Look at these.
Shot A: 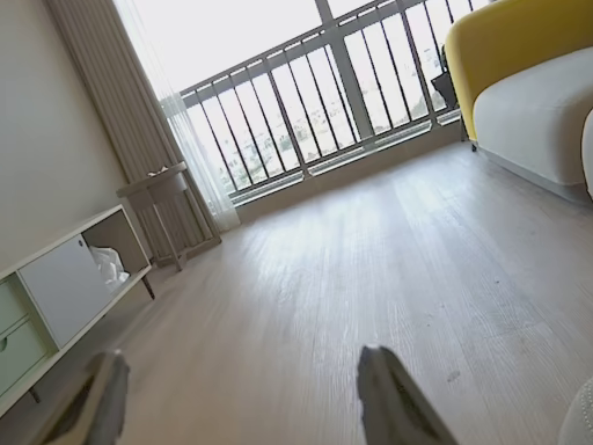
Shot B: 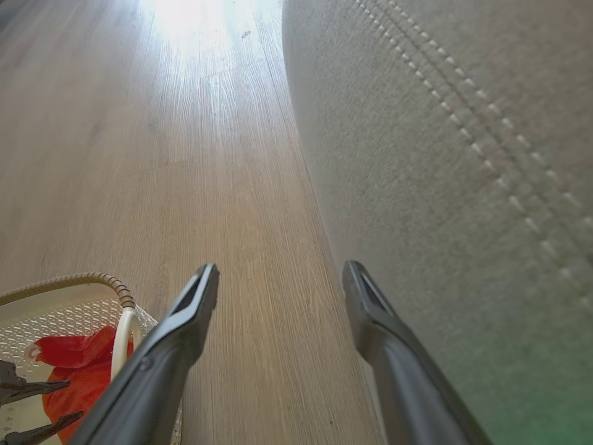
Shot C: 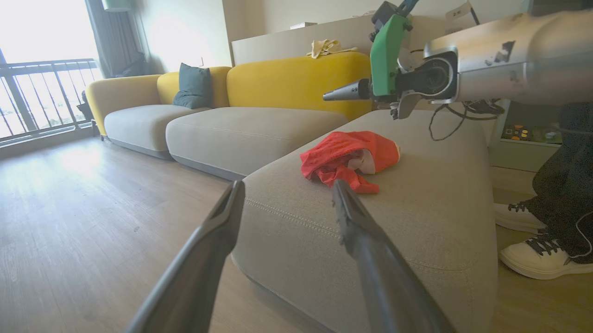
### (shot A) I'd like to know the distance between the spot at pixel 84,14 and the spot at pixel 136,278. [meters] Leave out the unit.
1.84

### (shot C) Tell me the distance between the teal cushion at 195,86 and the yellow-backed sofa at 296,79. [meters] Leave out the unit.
0.91

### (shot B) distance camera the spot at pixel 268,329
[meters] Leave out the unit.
0.40

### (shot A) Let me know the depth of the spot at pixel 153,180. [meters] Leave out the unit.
3.18

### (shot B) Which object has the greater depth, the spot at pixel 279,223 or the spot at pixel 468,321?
spot at pixel 279,223

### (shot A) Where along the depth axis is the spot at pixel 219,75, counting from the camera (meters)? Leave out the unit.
3.67

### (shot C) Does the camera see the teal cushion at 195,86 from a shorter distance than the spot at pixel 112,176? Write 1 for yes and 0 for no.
0

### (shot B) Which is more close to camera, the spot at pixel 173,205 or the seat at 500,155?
seat at 500,155

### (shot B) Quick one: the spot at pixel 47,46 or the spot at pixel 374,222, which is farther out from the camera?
spot at pixel 47,46

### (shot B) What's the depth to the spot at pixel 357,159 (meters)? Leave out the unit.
0.16

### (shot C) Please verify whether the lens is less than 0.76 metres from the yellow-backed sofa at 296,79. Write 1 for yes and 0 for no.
0

